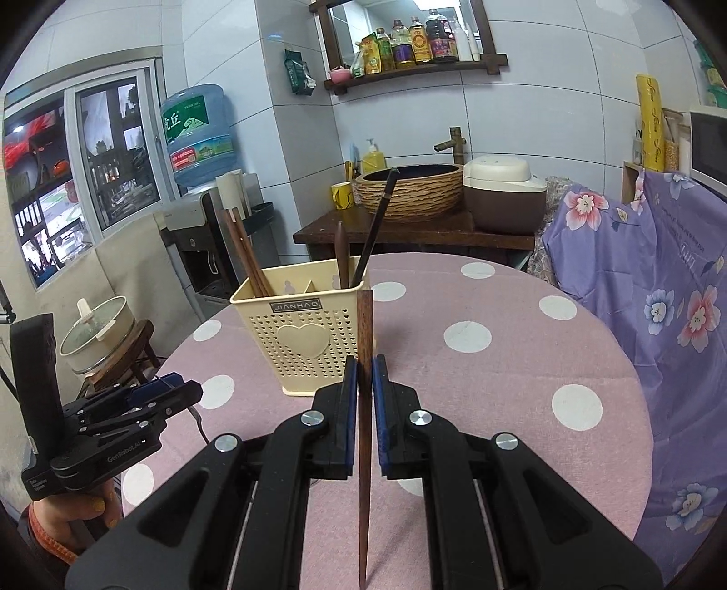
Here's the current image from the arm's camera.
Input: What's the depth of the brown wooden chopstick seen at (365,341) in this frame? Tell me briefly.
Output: From the lens, the brown wooden chopstick seen at (365,341) is about 11.9 cm away.
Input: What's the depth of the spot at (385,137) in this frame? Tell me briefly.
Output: From the lens, the spot at (385,137) is about 108.1 cm away.
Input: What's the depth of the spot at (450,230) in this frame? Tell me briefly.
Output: From the lens, the spot at (450,230) is about 74.1 cm away.
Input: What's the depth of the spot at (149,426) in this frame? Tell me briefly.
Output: From the lens, the spot at (149,426) is about 11.7 cm away.
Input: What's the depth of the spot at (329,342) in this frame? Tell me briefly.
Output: From the lens, the spot at (329,342) is about 28.5 cm away.
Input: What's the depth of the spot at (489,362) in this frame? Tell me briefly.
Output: From the lens, the spot at (489,362) is about 33.3 cm away.
